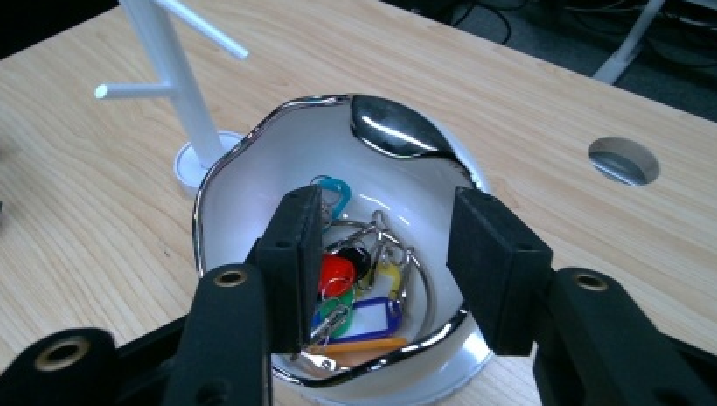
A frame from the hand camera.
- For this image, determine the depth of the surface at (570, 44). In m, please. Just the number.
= 1.456
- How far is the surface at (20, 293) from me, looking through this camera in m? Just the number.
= 0.240
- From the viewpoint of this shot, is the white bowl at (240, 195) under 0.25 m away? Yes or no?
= yes
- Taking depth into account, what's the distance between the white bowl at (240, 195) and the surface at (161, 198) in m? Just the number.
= 0.124
